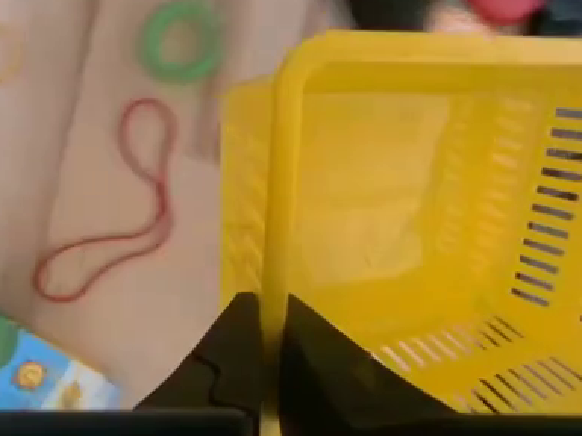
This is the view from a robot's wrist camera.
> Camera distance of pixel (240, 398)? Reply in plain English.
From where the picture was taken, pixel (240, 398) is about 6.1 centimeters away.
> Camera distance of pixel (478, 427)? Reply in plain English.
From where the picture was taken, pixel (478, 427) is about 3.6 centimeters away.
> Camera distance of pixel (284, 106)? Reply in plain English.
From where the picture was taken, pixel (284, 106) is about 7.6 centimeters away.
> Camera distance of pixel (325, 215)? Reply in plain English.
From where the picture was taken, pixel (325, 215) is about 17.0 centimeters away.
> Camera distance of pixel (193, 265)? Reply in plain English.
From where the picture was taken, pixel (193, 265) is about 29.2 centimeters away.
